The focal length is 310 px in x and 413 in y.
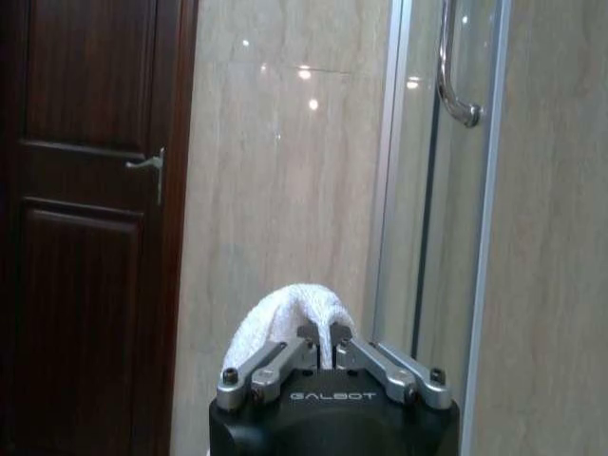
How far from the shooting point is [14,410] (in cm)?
103.1

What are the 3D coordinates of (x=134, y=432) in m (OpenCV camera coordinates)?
(-0.564, 0.484, 0.988)

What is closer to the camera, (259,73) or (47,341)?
(259,73)

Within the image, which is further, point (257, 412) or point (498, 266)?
point (498, 266)

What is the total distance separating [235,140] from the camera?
839 millimetres

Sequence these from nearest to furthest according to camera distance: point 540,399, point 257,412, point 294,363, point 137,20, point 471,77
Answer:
1. point 257,412
2. point 294,363
3. point 471,77
4. point 540,399
5. point 137,20

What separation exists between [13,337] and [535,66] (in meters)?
1.679

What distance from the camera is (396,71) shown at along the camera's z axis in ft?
2.516

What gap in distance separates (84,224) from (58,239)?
3.92 inches

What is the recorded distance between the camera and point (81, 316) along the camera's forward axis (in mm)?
1002

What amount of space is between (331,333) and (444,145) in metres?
0.281

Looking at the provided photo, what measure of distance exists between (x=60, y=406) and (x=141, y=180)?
63.2cm

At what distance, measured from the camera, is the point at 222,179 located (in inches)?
33.18

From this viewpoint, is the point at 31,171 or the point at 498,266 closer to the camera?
the point at 498,266

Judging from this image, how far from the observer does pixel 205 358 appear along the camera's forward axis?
2.788ft

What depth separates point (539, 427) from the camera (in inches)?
30.56

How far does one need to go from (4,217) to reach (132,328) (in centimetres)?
52.1

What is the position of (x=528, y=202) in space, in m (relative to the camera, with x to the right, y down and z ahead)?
(0.557, -0.058, 0.777)

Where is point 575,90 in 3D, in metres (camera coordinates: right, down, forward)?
(0.663, -0.266, 0.765)

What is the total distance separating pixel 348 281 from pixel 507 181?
446 mm

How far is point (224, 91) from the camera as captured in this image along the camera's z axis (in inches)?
33.10

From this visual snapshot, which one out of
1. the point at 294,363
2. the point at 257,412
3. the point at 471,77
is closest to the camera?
the point at 257,412

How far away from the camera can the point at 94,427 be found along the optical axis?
1.005 m
